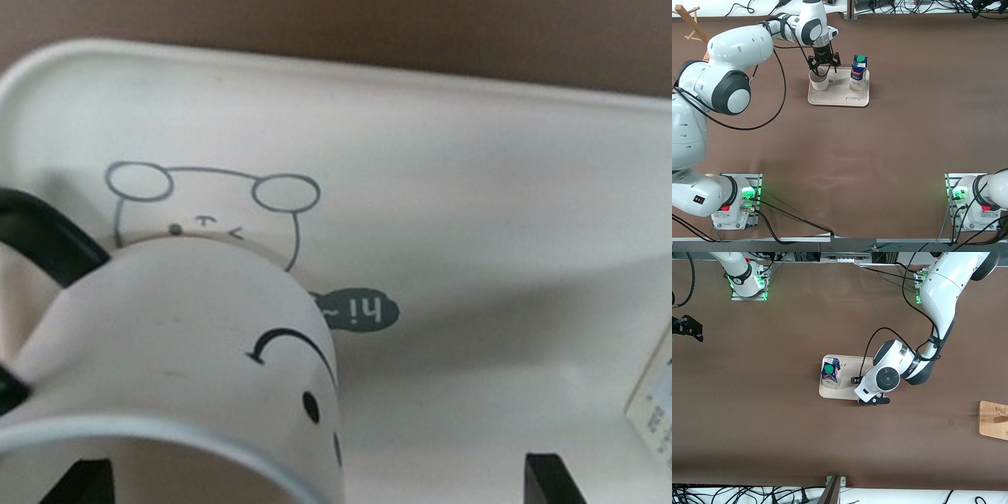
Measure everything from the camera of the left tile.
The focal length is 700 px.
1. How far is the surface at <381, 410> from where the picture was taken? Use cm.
About 24.2 centimeters.
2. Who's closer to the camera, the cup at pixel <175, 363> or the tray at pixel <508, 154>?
The cup.
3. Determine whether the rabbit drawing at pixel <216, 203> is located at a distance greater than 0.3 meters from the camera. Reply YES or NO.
NO.
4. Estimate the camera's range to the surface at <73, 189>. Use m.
About 0.201 meters.
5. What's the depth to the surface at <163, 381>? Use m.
About 0.143 meters.
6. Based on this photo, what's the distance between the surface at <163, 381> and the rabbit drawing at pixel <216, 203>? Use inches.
About 2.9 inches.
